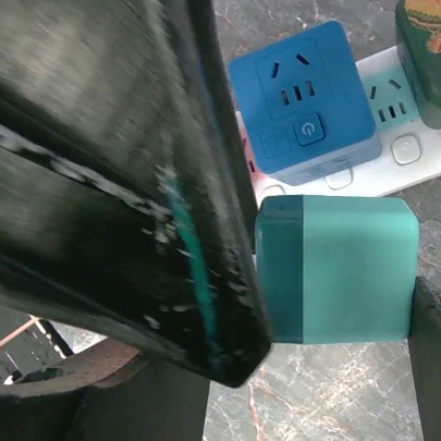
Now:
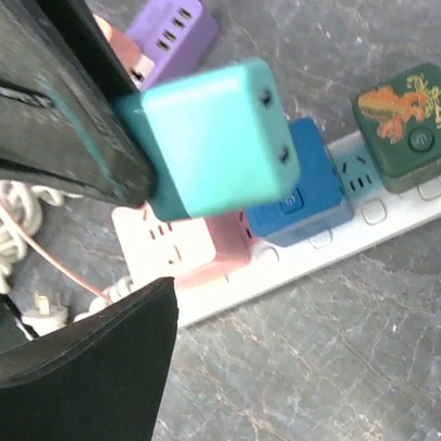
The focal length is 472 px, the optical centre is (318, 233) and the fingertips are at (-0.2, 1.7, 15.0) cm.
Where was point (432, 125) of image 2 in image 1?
out of view
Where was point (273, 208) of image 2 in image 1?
[287, 138]
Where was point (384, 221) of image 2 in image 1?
[418, 162]
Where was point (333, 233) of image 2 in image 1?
[355, 173]
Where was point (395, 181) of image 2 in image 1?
out of view
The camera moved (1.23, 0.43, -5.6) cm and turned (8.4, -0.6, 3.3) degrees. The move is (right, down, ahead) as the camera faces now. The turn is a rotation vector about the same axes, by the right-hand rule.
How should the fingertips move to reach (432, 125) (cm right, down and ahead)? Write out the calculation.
In image 1: out of view, so can't triangulate
Depth ~ 26.9 cm
Right of the camera = (x - centre x) * depth / focal length = (432 - 318) * 26.9 / 472 = 6.5 cm
Down from the camera = (y - centre y) * depth / focal length = (125 - 233) * 26.9 / 472 = -6.2 cm
From the fingertips = (right, down, depth) - fingertips = (6.5, -6.2, 26.9) - (-0.2, 1.7, 15.0) = (6.7, -7.9, 11.9) cm
Between the fingers? no
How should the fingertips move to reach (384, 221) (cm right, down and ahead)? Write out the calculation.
In image 1: (418, 162)
Lens distortion: small
Without the rotation = (418, 162) rotated by (-8.4, 0.6, -3.3) degrees = (420, 226)
Shift in x = 420 - 384 = 36 px
Pixels from centre = 420 - 318 = 102 px
Depth = (focal length * move right - pixels from centre * move ahead) / shift = (472 * 1.23 - 102 * (-5.6)) / 36 = (580.56 - (-571.2)) / 36 = 1151.76 / 36 = 32.0 cm
Right of the camera = (x - centre x) * depth / focal length = (384 - 318) * 32.0 / 472 = 4.5 cm
Down from the camera = (y - centre y) * depth / focal length = (221 - 233) * 32.0 / 472 = -0.8 cm
From the fingertips = (right, down, depth) - fingertips = (4.5, -0.8, 32.0) - (-0.2, 1.7, 15.0) = (4.7, -2.5, 17.0) cm
Between the fingers? no
